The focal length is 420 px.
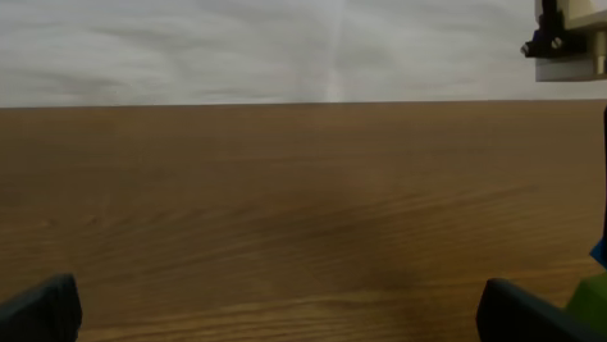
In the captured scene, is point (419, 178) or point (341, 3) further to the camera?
point (341, 3)

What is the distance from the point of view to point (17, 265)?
31.8 centimetres

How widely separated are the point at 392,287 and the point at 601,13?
237 mm

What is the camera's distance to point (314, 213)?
42.6 centimetres

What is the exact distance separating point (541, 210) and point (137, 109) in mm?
533

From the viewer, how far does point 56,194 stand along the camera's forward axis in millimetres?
400

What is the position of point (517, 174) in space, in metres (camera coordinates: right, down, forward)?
(0.273, 0.004, 0.549)

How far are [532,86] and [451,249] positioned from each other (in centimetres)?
53.3

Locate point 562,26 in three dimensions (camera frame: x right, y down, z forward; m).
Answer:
(0.136, -0.077, 0.224)

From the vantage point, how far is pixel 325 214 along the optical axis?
0.426 m

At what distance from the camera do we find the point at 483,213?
0.464 m

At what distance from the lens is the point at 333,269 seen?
36.3cm

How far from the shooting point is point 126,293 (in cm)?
31.0

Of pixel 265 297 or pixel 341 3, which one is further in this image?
pixel 341 3

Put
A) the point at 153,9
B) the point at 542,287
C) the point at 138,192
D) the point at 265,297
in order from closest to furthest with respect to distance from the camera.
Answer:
the point at 265,297 → the point at 542,287 → the point at 138,192 → the point at 153,9

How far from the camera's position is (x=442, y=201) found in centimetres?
47.4

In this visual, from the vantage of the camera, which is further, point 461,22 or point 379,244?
point 461,22

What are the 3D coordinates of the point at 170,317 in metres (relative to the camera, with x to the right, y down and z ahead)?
(-0.096, 0.106, 0.299)

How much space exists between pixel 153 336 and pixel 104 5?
0.437 m

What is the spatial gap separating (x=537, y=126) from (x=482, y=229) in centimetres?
35.4

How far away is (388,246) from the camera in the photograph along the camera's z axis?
397 millimetres

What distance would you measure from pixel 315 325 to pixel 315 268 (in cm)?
5.9

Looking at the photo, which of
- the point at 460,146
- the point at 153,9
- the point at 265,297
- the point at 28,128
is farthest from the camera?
the point at 460,146
